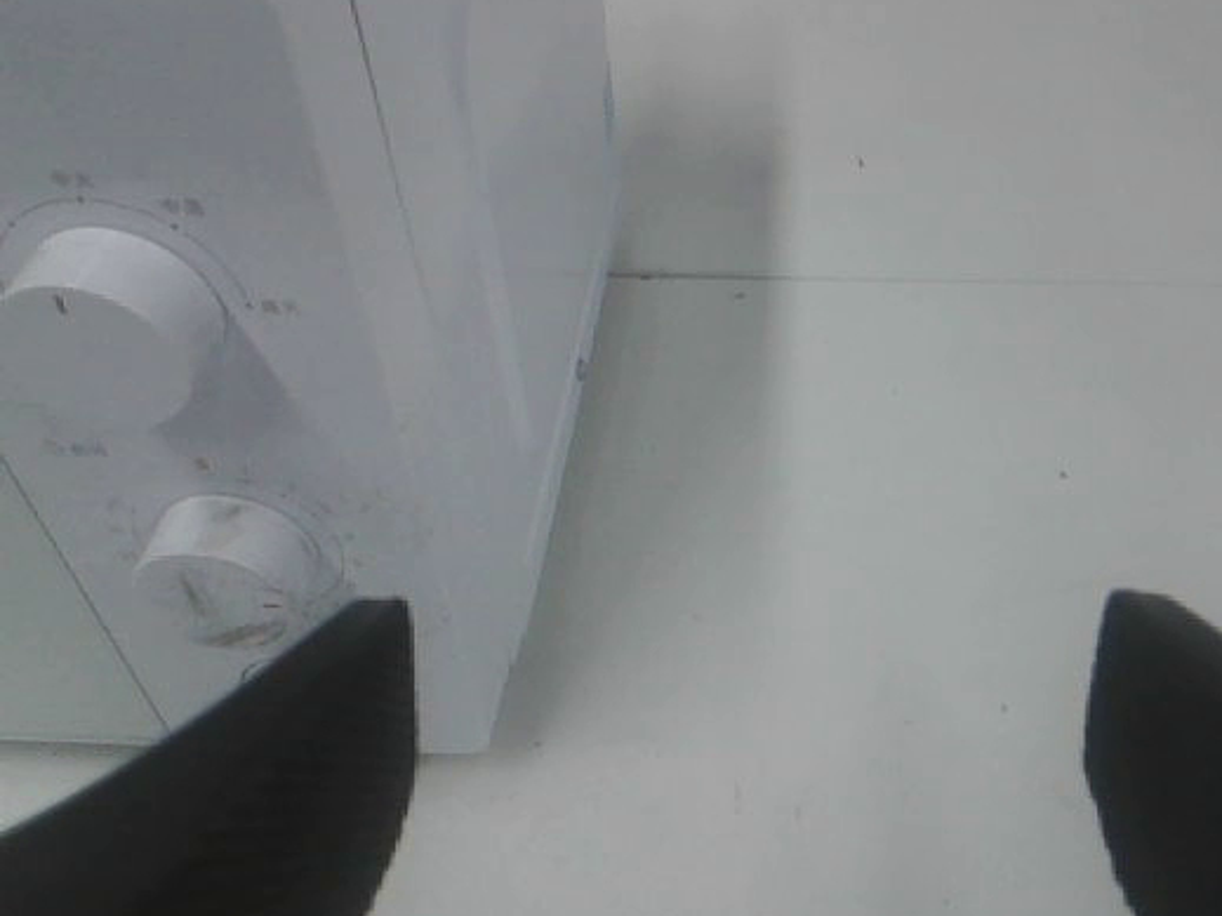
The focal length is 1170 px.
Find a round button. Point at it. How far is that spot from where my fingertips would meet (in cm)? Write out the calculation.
Where the fingertips would meet: at (754, 678), depth ≈ 12.0 cm
Round button: at (111, 326), depth ≈ 22.0 cm
Ahead = object depth - fingertip depth = 22.0 - 12.0 = 10.0 cm
Right of the fingertips ≈ -11.9 cm
Down from the fingertips ≈ -4.0 cm
Distance = √(ahead² + right² + down²) = √(10.0² + (-11.9)² + (-4.0)²) = 16.1 cm
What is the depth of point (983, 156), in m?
0.615
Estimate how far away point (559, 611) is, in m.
0.404
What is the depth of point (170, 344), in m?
0.223
